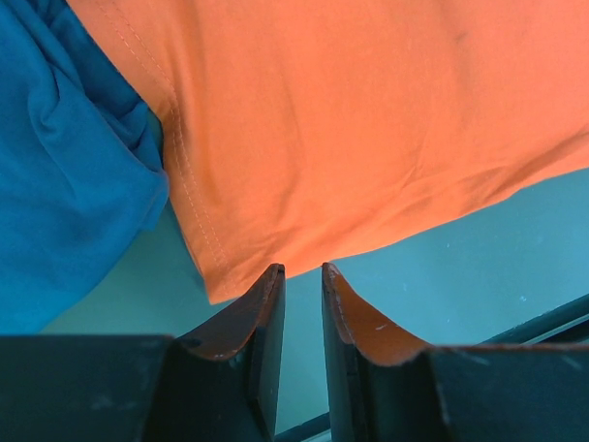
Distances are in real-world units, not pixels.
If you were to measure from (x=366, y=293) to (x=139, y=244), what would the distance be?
15.1cm

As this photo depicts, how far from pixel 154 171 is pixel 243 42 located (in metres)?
0.082

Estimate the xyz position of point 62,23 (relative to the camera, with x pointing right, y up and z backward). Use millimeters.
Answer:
(-105, 89, -171)

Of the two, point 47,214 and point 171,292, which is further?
point 171,292

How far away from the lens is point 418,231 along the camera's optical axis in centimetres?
23.8

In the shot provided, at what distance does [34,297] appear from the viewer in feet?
0.624

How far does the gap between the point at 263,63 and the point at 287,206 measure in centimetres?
8.0

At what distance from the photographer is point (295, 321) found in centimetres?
26.2

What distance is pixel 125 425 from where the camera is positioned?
0.030m

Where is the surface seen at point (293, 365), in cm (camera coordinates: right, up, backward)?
(-0.1, -10.7, -27.7)

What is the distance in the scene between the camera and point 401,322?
26.9 cm

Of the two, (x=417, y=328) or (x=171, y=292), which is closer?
(x=171, y=292)

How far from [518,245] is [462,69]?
0.415ft

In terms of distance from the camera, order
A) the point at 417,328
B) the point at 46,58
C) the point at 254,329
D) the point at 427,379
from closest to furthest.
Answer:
the point at 427,379
the point at 254,329
the point at 46,58
the point at 417,328

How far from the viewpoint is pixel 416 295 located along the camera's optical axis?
262 mm

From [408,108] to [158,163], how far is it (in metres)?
0.141

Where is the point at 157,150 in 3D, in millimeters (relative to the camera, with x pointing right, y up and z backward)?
(-74, 38, -204)

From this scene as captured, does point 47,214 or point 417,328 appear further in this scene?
point 417,328

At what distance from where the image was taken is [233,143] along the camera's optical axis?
0.695ft

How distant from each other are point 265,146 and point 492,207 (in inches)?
5.95

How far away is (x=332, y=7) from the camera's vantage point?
19.1cm

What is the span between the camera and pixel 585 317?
28.8 centimetres

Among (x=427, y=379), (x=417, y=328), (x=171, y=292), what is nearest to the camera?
(x=427, y=379)
